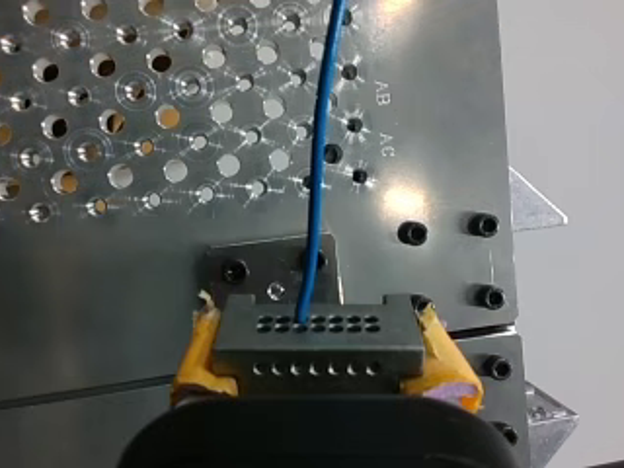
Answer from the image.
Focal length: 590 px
nearest pick (the point at 609,314, the point at 106,377) - the point at 106,377
the point at 451,326 depth estimate - 243 mm
the point at 461,162 range from camera - 238 mm
